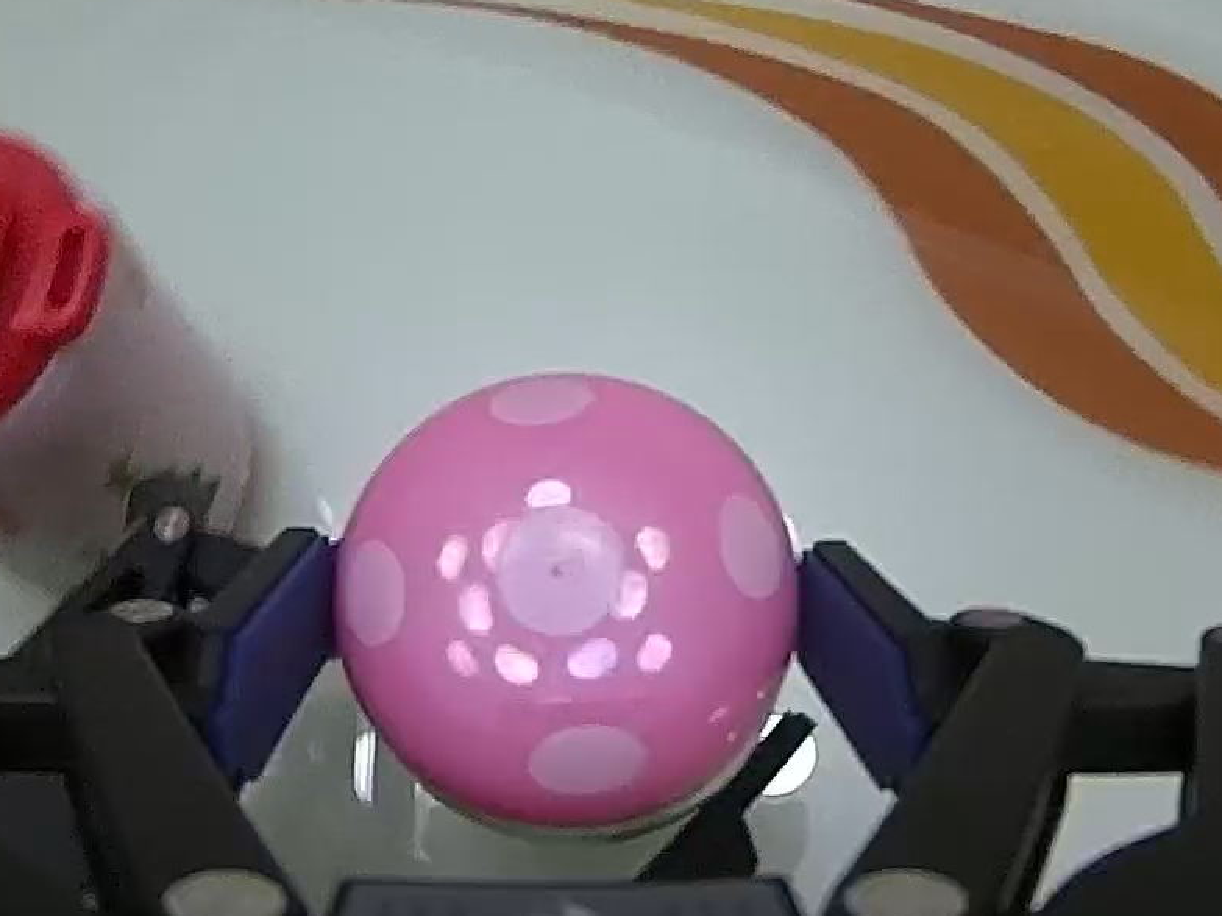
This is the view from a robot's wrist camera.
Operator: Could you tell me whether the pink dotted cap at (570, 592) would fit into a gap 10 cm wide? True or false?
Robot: true
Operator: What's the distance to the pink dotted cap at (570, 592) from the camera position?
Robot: 12.6 cm
